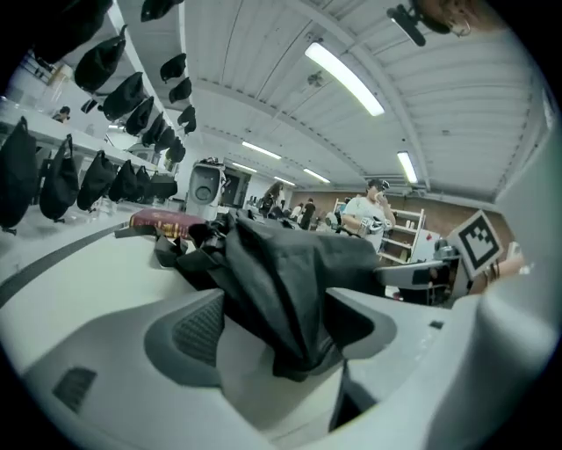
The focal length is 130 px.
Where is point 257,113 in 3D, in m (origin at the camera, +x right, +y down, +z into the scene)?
(-0.496, -2.457, 2.411)

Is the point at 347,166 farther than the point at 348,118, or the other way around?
the point at 347,166

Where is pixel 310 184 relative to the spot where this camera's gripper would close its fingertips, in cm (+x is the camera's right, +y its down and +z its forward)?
(123.2, -171.5, 511.9)

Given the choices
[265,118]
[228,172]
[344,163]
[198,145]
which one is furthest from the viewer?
[228,172]

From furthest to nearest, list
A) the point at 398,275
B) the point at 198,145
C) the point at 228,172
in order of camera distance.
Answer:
the point at 228,172
the point at 198,145
the point at 398,275

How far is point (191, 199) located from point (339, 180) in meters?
4.82

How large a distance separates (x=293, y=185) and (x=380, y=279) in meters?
5.60

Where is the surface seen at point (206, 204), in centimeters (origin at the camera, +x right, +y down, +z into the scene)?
(-75.1, -20.7, 124.8)

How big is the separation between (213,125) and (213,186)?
3363 mm

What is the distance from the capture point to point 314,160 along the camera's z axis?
4036mm

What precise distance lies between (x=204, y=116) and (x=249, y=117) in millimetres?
1381

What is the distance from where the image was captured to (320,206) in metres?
5.07

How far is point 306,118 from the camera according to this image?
2.26 m

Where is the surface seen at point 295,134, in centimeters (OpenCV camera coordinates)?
(37.8, -223.9, 288.9)

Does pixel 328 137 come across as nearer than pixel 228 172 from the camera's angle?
Yes

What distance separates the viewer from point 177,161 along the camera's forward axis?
4.022 feet

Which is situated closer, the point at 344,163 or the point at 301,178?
the point at 344,163

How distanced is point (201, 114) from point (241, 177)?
293.8cm

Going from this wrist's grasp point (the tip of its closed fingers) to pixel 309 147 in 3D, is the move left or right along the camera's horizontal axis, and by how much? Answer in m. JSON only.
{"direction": "right", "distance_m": 0.807}

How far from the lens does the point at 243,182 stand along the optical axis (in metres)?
5.45

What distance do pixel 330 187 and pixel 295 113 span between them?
3.32 metres

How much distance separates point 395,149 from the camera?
82.42 inches

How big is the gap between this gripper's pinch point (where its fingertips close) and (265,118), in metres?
3.49

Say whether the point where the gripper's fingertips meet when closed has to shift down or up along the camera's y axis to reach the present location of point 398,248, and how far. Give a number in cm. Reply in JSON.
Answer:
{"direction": "down", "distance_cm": 59.7}

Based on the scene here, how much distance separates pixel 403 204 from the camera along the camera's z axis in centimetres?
309.5

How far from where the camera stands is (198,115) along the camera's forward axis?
2.64 meters

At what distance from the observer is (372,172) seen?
350.7cm
